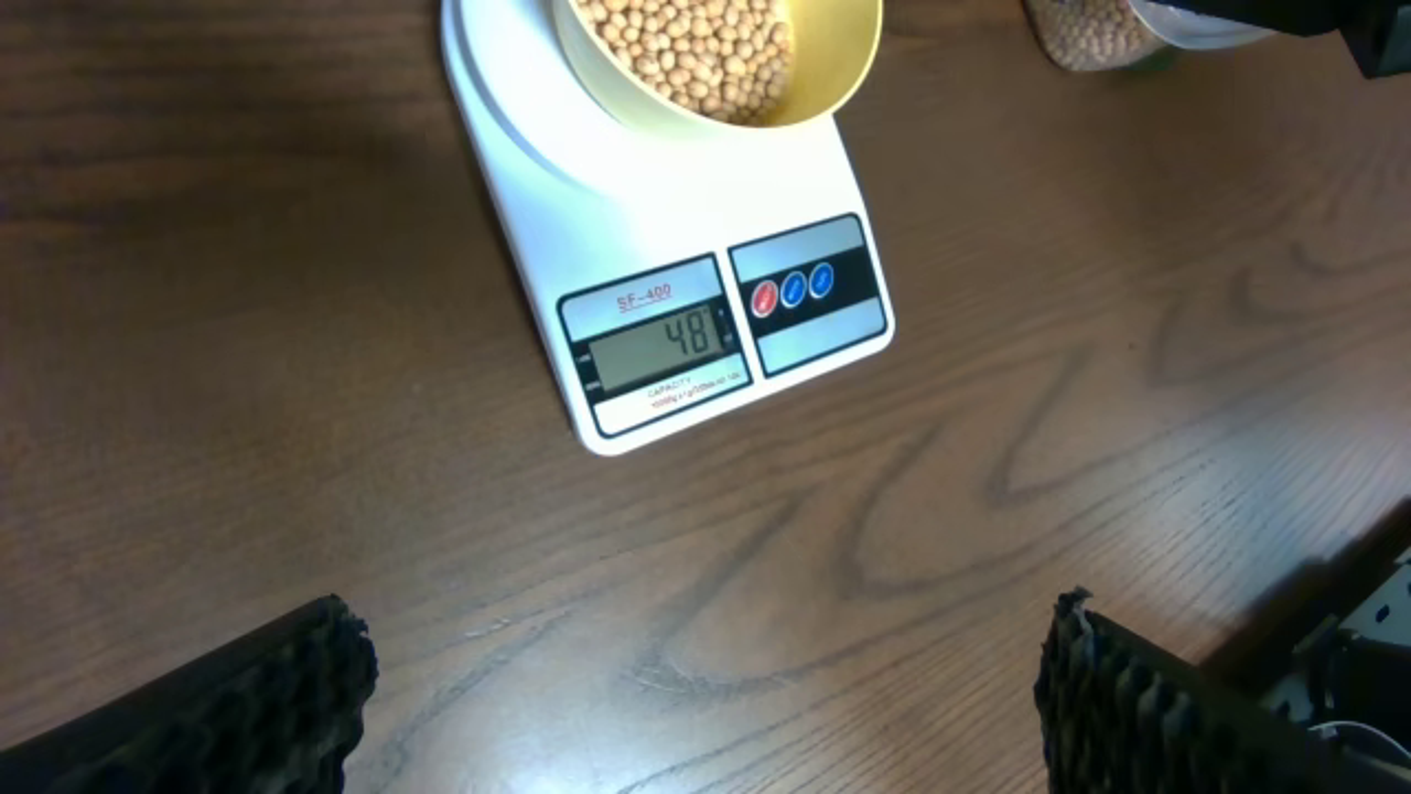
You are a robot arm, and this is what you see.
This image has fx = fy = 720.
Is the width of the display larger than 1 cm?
yep
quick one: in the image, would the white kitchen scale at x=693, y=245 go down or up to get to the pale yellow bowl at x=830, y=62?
up
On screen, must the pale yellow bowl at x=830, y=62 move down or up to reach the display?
down
